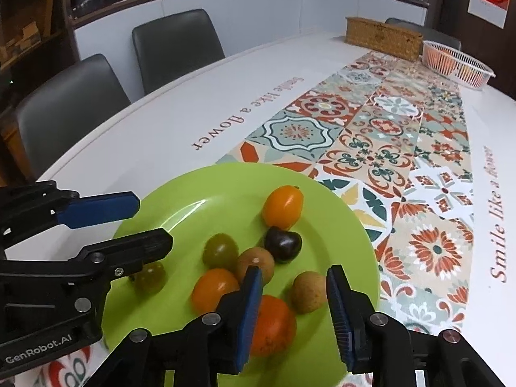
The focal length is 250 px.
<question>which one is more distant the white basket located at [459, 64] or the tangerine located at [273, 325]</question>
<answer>white basket</answer>
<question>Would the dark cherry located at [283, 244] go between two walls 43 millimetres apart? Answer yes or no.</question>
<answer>Yes.</answer>
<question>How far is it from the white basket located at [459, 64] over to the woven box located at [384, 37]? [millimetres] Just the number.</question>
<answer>256</answer>
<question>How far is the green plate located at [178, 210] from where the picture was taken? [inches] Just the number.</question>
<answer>8.2</answer>
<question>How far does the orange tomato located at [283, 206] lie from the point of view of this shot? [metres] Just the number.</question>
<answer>0.189</answer>
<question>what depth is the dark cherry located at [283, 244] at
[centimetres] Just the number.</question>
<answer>17.7</answer>
